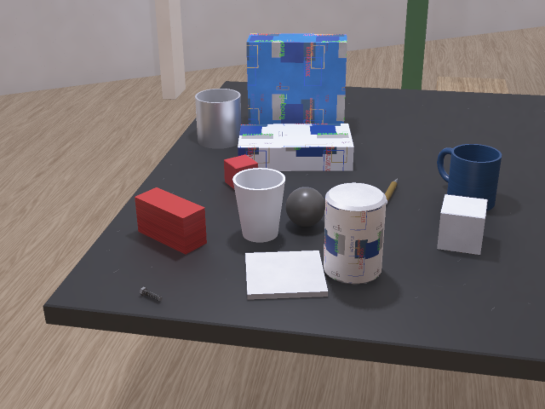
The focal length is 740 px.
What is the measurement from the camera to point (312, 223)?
1.046m

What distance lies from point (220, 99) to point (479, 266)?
611 mm

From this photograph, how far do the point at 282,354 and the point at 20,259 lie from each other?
0.960 metres

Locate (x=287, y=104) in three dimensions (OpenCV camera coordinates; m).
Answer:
(0.027, -0.179, 1.321)

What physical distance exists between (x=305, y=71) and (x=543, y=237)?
496mm

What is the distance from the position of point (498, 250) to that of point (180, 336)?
0.442m

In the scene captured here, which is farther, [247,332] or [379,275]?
[379,275]

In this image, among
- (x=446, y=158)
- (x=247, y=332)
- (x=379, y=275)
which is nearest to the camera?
(x=247, y=332)

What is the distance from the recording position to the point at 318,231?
41.41 inches

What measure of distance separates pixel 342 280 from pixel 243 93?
0.779 m

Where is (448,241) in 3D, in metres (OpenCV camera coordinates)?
(0.235, 0.050, 0.993)

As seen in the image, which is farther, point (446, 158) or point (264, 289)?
point (446, 158)

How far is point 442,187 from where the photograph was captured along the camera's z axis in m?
1.175

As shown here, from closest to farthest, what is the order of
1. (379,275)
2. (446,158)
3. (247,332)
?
(247,332) < (379,275) < (446,158)

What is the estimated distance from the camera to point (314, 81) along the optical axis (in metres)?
1.298

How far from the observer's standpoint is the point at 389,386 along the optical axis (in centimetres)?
179.3

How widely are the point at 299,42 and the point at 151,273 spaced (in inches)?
20.70

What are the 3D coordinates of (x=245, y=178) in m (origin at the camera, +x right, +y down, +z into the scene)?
(-0.038, -0.036, 1.035)

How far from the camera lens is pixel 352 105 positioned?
1530mm

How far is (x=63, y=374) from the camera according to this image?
6.033ft

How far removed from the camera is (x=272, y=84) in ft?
4.288

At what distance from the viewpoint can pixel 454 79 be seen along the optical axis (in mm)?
2549
